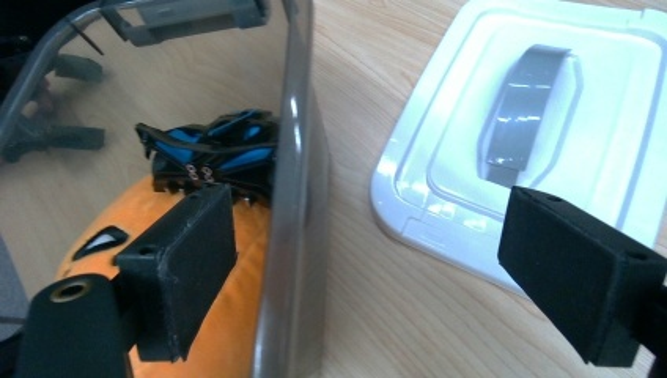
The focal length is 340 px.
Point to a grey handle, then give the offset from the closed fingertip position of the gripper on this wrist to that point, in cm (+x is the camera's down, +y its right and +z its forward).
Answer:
(524, 111), offset (-5.4, 10.8, 9.6)

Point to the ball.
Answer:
(228, 315)

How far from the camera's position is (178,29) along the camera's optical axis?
0.215 metres

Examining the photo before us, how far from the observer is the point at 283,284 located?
109mm

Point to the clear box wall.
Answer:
(294, 196)

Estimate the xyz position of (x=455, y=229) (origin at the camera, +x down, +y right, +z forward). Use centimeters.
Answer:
(2.6, 8.0, 22.2)

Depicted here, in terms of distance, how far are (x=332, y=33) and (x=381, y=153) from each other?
5.71 inches

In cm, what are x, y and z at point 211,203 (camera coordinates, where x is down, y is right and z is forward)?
(0.4, -3.0, 8.5)

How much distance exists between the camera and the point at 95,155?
330 millimetres

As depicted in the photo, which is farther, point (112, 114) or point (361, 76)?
point (112, 114)

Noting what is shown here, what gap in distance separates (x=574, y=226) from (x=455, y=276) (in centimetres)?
15.4

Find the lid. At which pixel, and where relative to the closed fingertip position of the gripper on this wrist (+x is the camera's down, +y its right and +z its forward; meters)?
[552,118], offset (-0.056, 0.146, 0.127)

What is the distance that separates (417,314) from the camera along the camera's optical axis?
0.698 ft

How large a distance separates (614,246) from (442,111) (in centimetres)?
21.8

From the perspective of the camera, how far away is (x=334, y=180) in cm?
26.4

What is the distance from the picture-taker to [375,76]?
0.981ft

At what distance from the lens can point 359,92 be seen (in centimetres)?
29.5

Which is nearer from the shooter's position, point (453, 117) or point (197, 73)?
point (453, 117)

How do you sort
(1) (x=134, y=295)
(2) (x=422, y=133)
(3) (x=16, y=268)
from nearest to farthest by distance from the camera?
(1) (x=134, y=295)
(2) (x=422, y=133)
(3) (x=16, y=268)

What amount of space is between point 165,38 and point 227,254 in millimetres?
189

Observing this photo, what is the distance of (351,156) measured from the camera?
0.886 ft
